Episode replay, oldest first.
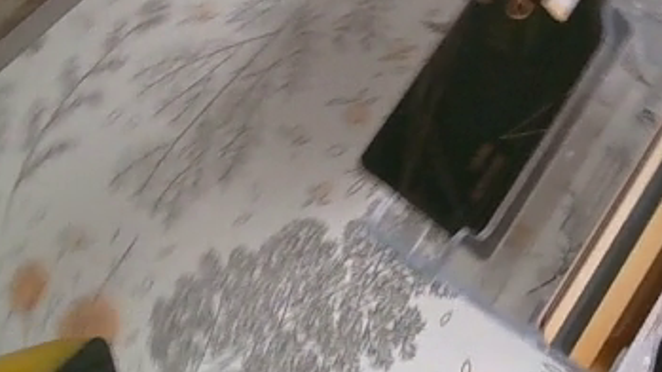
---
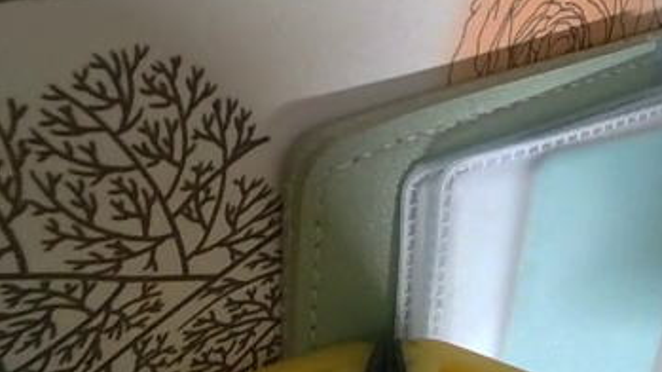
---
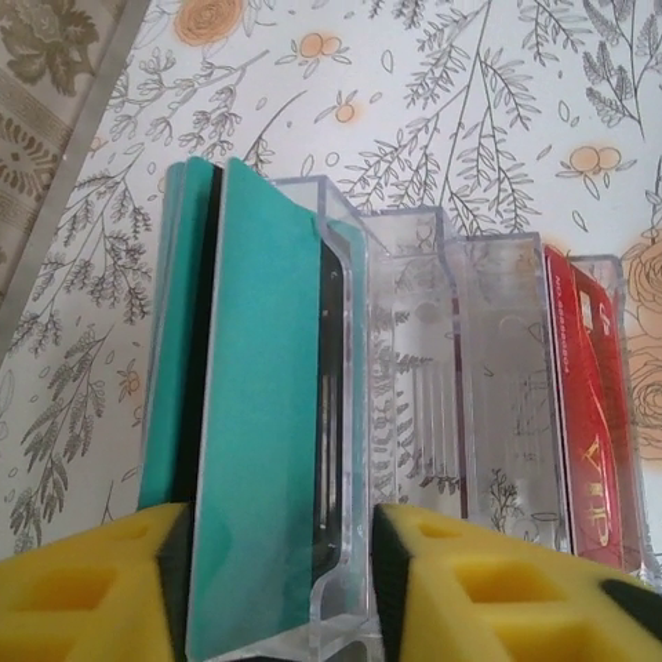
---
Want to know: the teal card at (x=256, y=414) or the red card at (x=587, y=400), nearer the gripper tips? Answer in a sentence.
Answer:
Given the teal card at (x=256, y=414) and the red card at (x=587, y=400), the closer one to the gripper is the teal card.
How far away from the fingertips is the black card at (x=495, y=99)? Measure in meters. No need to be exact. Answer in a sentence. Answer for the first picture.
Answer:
From the fingertips, the distance to the black card at (x=495, y=99) comes to 0.12 m.
